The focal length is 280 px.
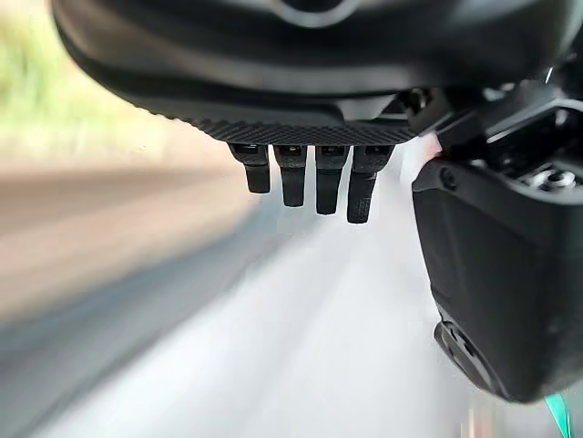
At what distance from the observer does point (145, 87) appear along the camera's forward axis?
5.2 cm

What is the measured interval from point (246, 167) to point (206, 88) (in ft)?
0.329

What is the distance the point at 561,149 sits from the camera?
2.02 inches

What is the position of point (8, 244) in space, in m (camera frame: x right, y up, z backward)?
(-0.225, -0.012, -0.206)

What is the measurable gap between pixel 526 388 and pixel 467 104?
0.068 m

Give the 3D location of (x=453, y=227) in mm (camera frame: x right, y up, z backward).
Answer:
(36, 0, -68)

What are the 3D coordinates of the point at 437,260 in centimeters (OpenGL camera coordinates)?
(3.8, -0.9, -7.8)

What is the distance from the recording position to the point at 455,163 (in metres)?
0.060

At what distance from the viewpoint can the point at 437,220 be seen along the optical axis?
0.235 ft

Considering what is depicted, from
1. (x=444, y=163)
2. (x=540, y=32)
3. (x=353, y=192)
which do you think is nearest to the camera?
(x=540, y=32)

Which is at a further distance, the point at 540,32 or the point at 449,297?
the point at 449,297

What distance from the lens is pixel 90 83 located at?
26.5 cm

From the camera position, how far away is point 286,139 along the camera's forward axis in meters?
0.082

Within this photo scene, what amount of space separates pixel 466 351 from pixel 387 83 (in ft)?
0.263

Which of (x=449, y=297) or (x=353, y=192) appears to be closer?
(x=449, y=297)

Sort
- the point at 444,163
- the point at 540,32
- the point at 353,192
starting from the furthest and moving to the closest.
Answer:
the point at 353,192 > the point at 444,163 > the point at 540,32

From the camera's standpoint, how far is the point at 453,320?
0.275ft

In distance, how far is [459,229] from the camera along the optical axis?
66 millimetres

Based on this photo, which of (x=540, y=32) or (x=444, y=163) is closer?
(x=540, y=32)

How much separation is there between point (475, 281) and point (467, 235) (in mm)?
12

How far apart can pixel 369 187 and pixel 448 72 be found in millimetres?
114

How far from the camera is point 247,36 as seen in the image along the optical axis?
0.042 metres

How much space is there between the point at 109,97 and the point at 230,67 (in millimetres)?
308
